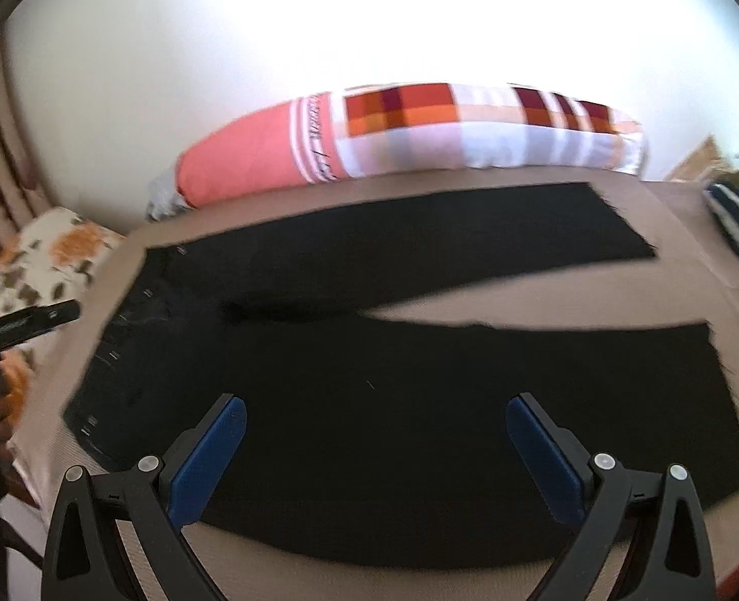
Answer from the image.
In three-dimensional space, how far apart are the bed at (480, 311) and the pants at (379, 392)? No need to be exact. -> Approx. 12 cm.
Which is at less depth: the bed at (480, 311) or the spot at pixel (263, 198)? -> The bed at (480, 311).
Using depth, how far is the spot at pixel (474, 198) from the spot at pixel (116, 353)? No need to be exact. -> Approx. 53 cm.
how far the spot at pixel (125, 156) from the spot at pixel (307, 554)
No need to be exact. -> Approx. 90 cm.
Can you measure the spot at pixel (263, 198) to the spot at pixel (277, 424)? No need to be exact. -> Approx. 43 cm.
